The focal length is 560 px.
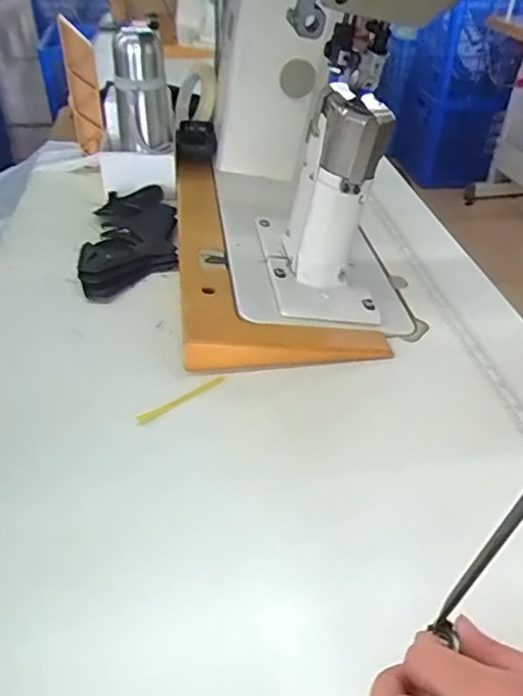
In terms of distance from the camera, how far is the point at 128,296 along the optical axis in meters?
0.566

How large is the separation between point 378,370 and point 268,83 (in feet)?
1.398

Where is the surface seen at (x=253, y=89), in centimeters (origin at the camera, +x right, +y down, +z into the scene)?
(-1.0, -32.8, 70.7)

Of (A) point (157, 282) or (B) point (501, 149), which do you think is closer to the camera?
(A) point (157, 282)

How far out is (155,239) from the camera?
2.066 feet

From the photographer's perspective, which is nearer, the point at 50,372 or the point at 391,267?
the point at 50,372

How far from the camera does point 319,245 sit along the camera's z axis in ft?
1.809

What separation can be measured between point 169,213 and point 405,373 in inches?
14.18

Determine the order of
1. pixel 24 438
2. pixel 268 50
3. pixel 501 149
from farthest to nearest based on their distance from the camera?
pixel 501 149
pixel 268 50
pixel 24 438

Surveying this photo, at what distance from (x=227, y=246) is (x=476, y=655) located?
0.449 meters

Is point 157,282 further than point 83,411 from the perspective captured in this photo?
Yes

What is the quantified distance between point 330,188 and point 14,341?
0.316 metres

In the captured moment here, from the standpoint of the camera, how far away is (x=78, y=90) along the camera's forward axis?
2.437 feet

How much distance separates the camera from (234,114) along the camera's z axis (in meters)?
0.721

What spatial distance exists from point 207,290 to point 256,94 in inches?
12.85

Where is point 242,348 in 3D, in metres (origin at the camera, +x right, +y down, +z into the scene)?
(-0.017, 0.000, 0.482)

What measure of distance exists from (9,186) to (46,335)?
572mm

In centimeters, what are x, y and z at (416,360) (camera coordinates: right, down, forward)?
(14.0, 1.1, 50.5)

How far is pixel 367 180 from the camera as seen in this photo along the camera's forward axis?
504 millimetres

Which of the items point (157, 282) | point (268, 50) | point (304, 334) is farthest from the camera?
point (268, 50)

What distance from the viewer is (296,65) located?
71.4 cm

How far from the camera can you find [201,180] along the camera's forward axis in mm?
756

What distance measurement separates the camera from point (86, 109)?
0.779 meters
